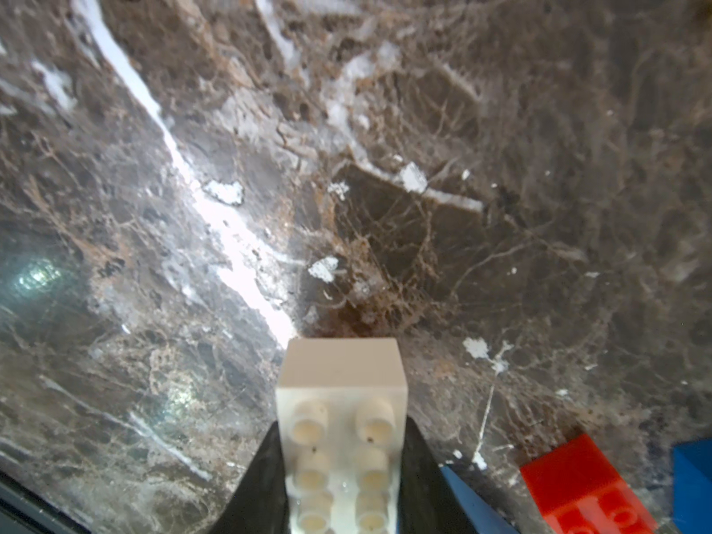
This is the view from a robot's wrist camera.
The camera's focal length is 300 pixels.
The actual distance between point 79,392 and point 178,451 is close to 4.7 centimetres.
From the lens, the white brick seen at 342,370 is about 7.7 centimetres away.
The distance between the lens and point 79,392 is 12.2 centimetres.
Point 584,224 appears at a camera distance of 9.9 centimetres.
